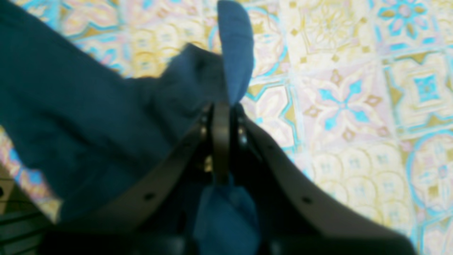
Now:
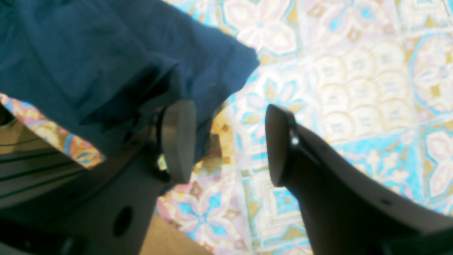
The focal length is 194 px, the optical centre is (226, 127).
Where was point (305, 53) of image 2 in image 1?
[303, 149]
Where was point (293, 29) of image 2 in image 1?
[291, 126]
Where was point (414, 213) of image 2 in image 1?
on the gripper
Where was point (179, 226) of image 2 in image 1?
out of view
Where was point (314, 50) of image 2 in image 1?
[311, 147]
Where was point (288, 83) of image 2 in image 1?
hidden
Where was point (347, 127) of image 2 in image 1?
hidden
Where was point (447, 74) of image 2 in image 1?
[446, 173]
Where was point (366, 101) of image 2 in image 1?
[364, 201]
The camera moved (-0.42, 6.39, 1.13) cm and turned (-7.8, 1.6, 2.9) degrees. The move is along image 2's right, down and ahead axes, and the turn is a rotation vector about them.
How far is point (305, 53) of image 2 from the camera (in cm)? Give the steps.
In image 1: (303, 149)
Lens distortion: small
With the camera's turn undone = (303, 149) rotated by (7.8, -1.6, -2.9) degrees = (297, 119)
Disparity in y = 119 - 53 = 66 px
Pixels from centre = 119 - 127 = -8 px
Depth = (focal length × move down - pixels from centre × move ahead) / disparity = (194 × 6.39 - (-8) × 1.13) / 66 = (1239.66 - (-9.04)) / 66 = 1248.7 / 66 = 18.9 cm
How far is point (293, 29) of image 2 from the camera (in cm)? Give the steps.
In image 1: (291, 126)
Lens distortion: small
With the camera's turn undone = (291, 126) rotated by (7.8, -1.6, -2.9) degrees = (285, 96)
Disparity in y = 96 - 29 = 67 px
Pixels from centre = 96 - 127 = -31 px
Depth = (focal length × move down - pixels from centre × move ahead) / disparity = (194 × 6.39 - (-31) × 1.13) / 67 = (1239.66 - (-35.03)) / 67 = 1274.69 / 67 = 19.0 cm
